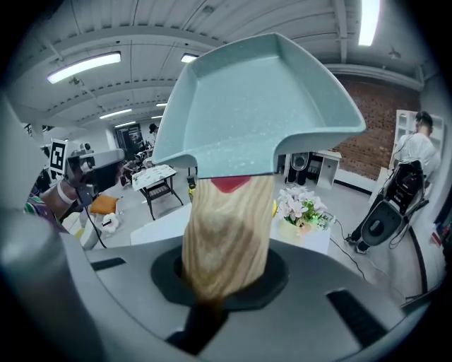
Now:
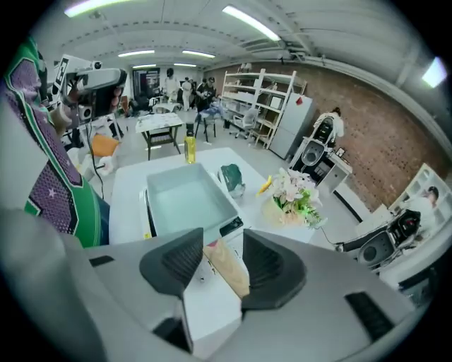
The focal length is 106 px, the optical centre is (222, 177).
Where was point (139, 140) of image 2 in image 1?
[136, 194]
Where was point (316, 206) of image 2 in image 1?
[321, 210]
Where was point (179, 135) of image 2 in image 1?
[175, 183]
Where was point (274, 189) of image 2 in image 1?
[283, 212]
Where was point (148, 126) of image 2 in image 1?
[144, 183]
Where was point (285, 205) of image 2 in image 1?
[297, 220]
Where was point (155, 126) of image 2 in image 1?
[151, 181]
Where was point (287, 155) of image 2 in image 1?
[278, 168]
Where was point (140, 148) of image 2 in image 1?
[138, 201]
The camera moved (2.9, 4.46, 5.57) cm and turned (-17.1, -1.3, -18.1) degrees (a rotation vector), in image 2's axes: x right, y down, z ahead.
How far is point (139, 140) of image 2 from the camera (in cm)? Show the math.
Match in image 1: (136, 194)
Lens distortion: too large to triangulate
Depth ~ 242.2 cm
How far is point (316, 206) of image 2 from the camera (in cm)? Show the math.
Match in image 1: (321, 210)
Lens distortion: too large to triangulate
Depth ~ 27.7 cm
